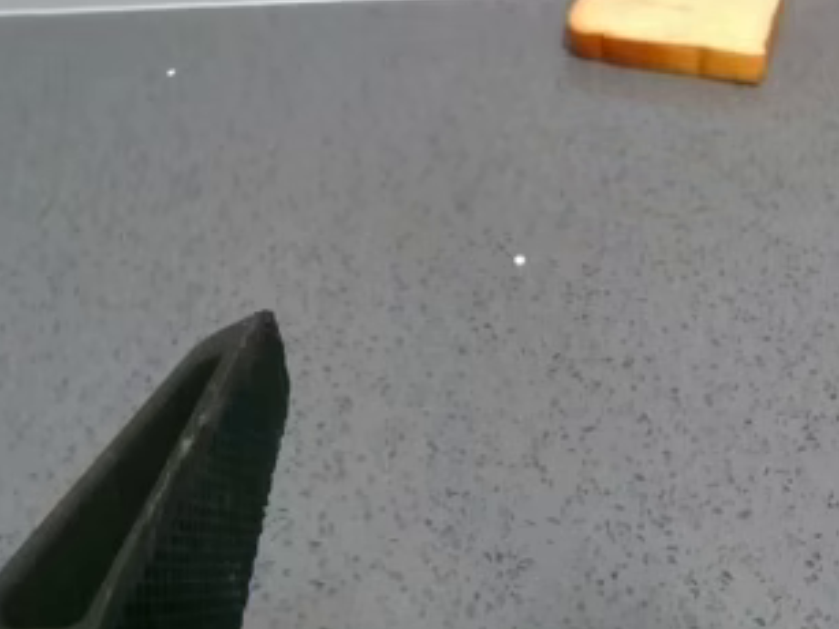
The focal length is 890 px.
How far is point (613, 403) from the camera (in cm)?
35.8
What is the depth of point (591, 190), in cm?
46.7
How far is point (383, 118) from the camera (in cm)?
52.6
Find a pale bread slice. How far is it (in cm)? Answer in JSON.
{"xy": [659, 23], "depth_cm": 56.4}
